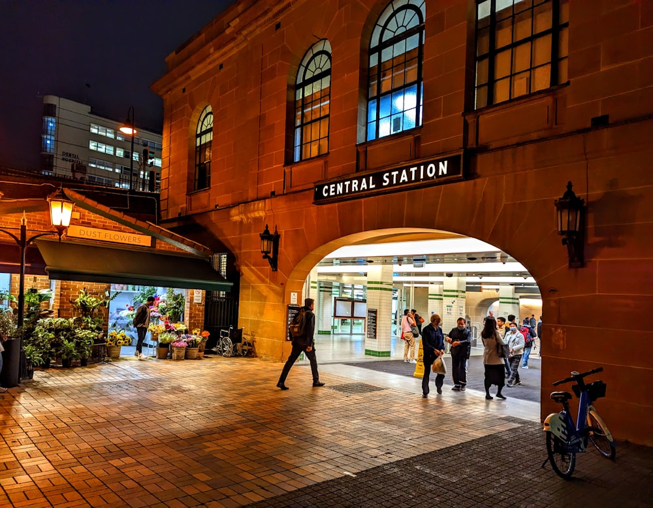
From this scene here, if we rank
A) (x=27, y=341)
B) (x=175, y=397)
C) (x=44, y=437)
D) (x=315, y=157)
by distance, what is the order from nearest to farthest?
(x=44, y=437)
(x=175, y=397)
(x=27, y=341)
(x=315, y=157)

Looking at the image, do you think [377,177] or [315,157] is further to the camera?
[315,157]

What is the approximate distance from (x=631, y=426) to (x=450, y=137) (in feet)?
18.4

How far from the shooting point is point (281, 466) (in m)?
5.52

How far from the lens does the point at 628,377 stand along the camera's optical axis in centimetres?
704

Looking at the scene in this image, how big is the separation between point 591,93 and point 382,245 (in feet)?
25.6

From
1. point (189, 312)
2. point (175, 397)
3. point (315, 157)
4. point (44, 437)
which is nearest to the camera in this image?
point (44, 437)

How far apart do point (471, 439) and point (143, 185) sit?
71.5ft

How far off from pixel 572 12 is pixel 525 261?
4.01m

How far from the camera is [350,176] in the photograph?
11.3 metres

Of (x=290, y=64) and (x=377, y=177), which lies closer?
(x=377, y=177)

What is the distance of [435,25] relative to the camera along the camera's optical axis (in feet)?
33.3

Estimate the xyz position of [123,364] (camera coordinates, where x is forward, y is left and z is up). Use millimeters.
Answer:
(12273, 4892, -2646)

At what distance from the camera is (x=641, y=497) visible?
4973 millimetres

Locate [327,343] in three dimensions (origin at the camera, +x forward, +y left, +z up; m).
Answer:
(21.12, -0.04, -3.69)

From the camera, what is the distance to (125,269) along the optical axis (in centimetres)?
1280

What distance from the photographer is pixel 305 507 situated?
4.50 meters

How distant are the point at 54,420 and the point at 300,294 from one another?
293 inches

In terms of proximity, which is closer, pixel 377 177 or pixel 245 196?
pixel 377 177

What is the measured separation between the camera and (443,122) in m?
9.83

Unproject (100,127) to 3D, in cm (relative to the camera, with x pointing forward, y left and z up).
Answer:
(7838, 3465, 1940)

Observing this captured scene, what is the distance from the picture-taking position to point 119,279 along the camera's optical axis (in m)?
12.4

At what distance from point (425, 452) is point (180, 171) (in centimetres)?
1489
